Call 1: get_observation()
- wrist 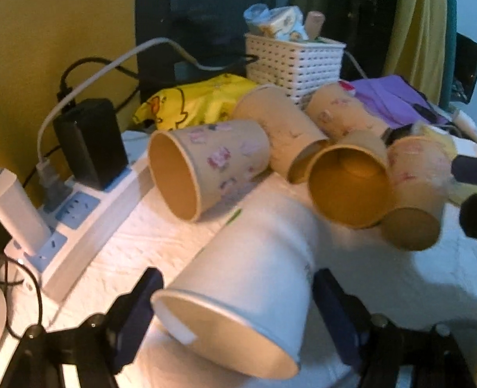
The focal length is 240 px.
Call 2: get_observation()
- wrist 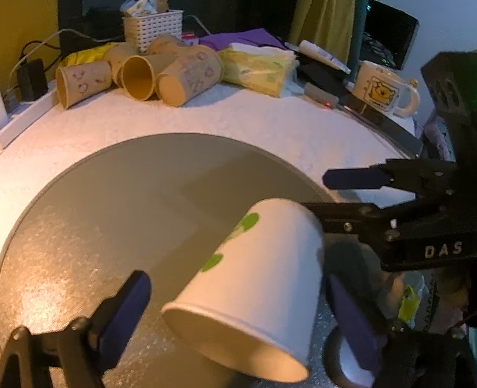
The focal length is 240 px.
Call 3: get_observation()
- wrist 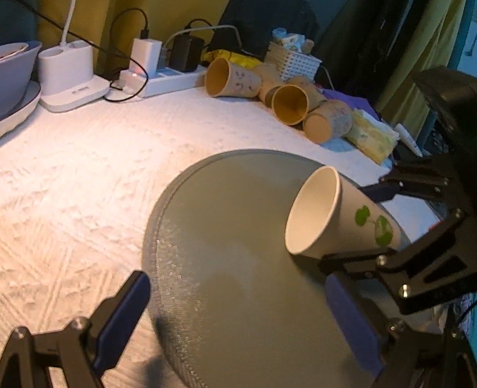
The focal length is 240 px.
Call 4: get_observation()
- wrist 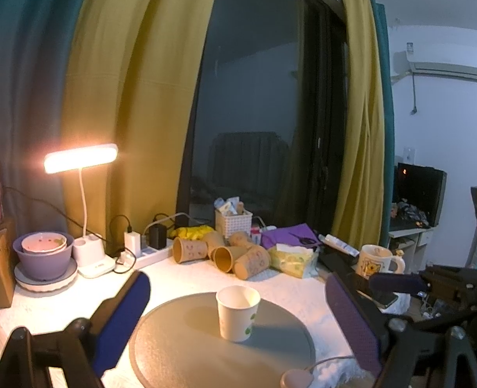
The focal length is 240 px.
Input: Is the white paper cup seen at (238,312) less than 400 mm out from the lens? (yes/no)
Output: yes
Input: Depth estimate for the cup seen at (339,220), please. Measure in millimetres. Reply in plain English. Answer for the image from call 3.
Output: 142 mm from the camera.
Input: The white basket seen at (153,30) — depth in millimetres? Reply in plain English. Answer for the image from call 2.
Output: It's 355 mm away.
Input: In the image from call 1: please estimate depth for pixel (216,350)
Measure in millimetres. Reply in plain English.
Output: I'd say 95 mm.
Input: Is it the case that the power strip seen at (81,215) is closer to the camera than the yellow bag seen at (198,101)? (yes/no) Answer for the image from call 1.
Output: yes
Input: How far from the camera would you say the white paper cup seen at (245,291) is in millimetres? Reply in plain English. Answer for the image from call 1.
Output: Estimated at 76 mm.
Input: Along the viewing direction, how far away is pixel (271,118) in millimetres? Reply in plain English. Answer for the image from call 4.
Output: The camera is 1114 mm from pixel (271,118).
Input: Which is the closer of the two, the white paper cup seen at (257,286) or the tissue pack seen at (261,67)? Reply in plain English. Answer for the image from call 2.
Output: The white paper cup, it seems.
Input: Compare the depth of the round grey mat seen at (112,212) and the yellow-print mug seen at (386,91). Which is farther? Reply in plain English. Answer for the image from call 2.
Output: The yellow-print mug, I'd say.
